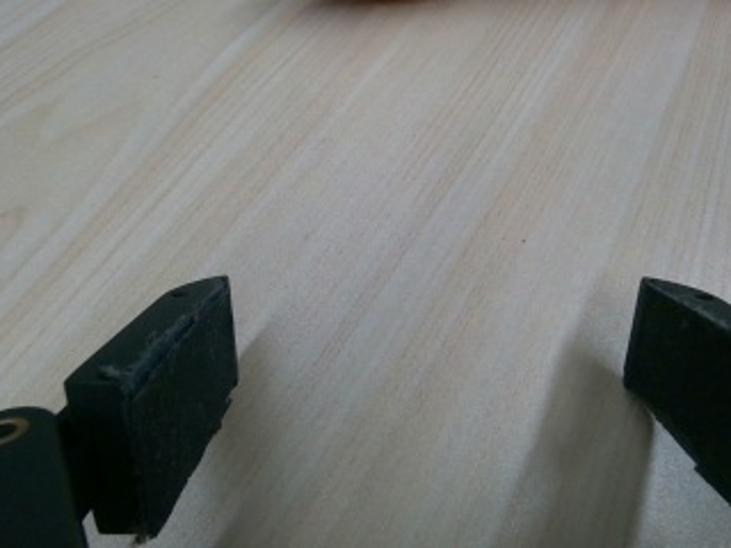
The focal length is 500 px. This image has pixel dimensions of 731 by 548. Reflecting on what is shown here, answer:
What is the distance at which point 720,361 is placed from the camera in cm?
6.7

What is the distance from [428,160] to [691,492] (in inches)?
3.67

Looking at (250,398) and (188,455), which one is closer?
(188,455)

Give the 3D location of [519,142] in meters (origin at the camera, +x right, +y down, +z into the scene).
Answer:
(0.042, -0.035, 0.132)

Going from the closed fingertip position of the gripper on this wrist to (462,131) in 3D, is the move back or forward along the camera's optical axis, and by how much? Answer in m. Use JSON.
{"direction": "forward", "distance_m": 0.021}

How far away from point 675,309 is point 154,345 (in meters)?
0.077

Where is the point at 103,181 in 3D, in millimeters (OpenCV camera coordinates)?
(-67, -24, 129)

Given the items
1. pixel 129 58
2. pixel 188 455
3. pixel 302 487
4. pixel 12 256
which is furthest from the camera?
pixel 129 58

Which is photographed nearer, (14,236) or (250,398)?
(250,398)

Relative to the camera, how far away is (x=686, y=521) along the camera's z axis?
0.291 feet

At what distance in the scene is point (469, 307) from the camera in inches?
4.34

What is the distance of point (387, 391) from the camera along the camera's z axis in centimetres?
10.2

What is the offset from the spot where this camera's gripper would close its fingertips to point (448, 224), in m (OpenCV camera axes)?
(0.005, -0.020, 0.007)

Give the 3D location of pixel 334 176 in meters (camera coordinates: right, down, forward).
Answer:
(-0.008, -0.025, 0.128)

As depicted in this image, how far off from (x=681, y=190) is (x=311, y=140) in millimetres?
97

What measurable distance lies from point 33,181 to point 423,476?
0.394 ft

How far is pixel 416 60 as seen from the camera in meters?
0.148

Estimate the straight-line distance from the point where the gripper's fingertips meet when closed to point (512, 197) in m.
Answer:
0.036

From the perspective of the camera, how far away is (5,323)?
0.112 m

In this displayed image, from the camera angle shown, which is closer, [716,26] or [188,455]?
[188,455]

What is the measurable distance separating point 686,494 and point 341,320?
0.249ft

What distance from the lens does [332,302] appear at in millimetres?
112

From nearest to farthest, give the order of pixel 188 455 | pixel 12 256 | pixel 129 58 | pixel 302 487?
1. pixel 188 455
2. pixel 302 487
3. pixel 12 256
4. pixel 129 58

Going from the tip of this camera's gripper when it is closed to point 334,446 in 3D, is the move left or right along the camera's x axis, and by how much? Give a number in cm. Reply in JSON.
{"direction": "left", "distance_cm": 2.1}

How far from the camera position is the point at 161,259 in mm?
118

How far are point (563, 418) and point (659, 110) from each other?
9.5cm

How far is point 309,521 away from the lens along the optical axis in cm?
9.2
